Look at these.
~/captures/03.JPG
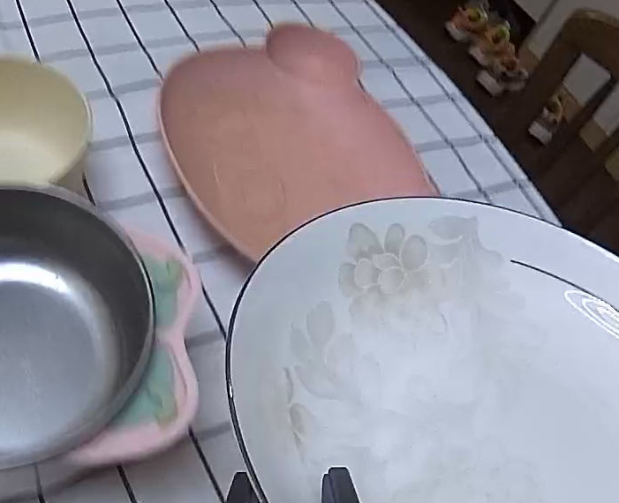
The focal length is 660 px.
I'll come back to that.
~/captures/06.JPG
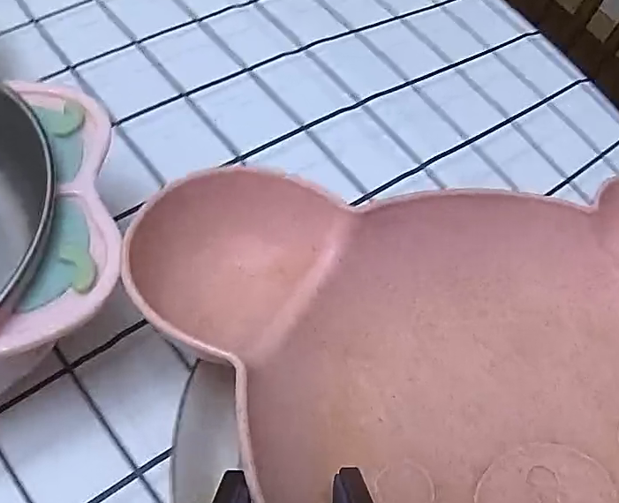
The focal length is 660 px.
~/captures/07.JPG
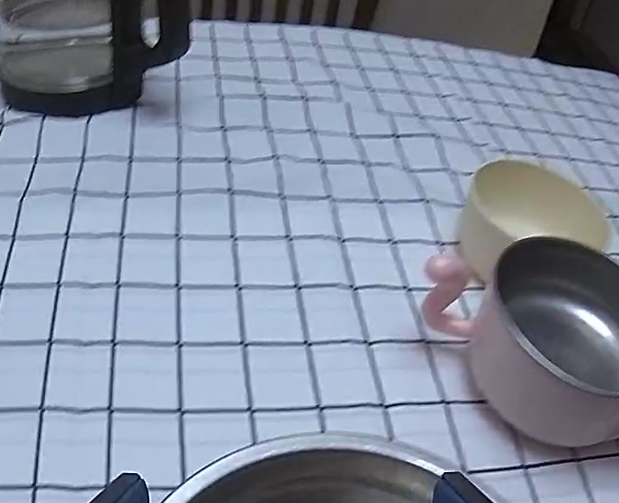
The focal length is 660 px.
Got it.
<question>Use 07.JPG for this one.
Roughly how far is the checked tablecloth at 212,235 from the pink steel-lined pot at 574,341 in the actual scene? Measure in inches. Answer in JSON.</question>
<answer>{"value_in": 10.0}</answer>
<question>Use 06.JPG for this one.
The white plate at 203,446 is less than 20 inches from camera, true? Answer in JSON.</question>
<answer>{"value": true}</answer>
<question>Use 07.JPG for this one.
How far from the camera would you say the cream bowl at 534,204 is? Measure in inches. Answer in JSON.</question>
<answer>{"value_in": 20.2}</answer>
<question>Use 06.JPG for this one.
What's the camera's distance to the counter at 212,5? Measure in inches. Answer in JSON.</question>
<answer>{"value_in": 14.2}</answer>
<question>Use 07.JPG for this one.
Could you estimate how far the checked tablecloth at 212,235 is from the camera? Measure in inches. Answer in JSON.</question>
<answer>{"value_in": 18.1}</answer>
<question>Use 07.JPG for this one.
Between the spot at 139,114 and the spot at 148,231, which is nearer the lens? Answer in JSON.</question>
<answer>{"value": "spot at 148,231"}</answer>
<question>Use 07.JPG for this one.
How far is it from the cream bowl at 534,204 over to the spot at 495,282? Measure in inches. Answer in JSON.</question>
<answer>{"value_in": 7.2}</answer>
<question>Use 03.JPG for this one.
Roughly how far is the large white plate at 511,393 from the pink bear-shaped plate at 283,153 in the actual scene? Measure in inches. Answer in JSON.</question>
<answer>{"value_in": 10.1}</answer>
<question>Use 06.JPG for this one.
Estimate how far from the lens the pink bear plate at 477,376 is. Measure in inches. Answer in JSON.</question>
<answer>{"value_in": 8.2}</answer>
